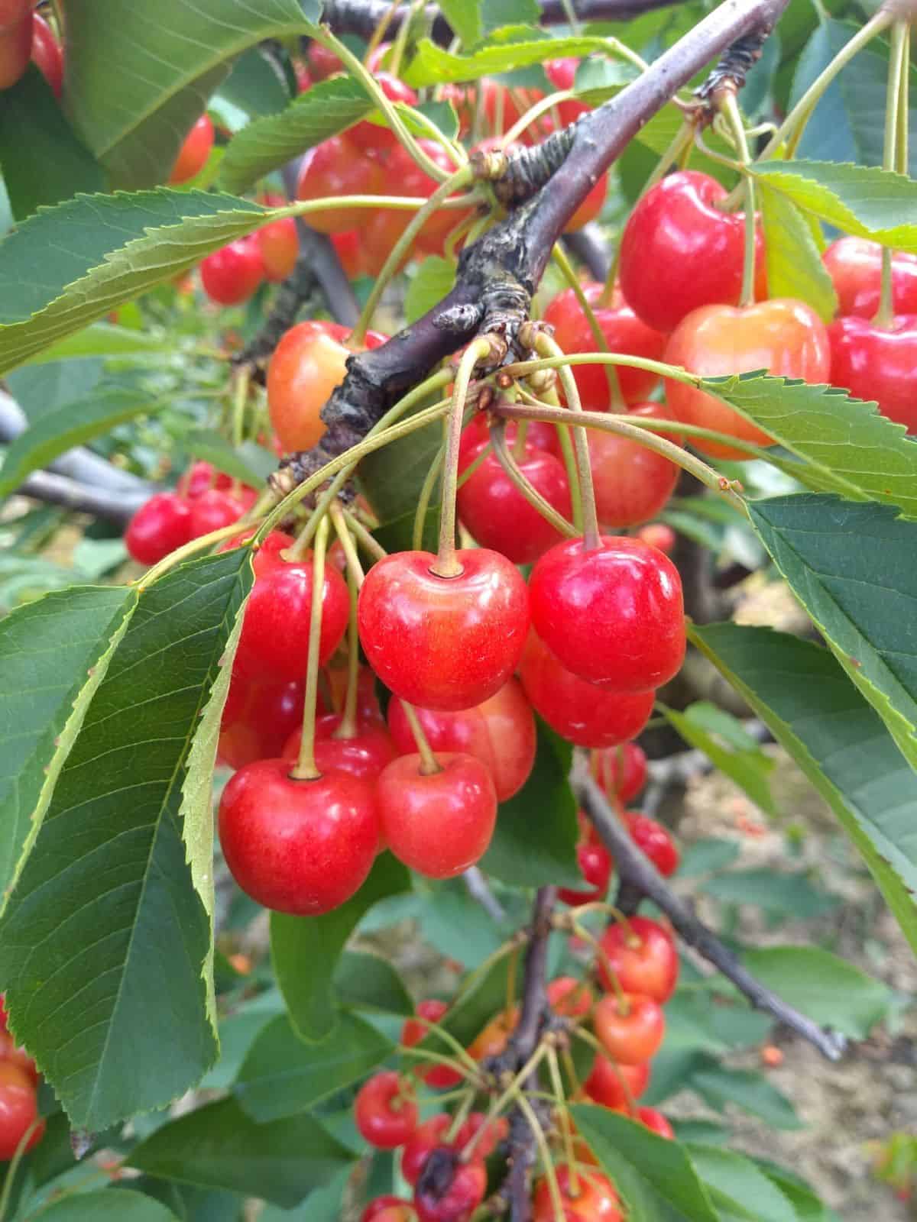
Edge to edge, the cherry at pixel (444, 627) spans 2.3 cm.
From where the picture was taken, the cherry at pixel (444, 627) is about 15.4 cm away.
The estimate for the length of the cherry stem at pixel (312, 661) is 4.0 cm.
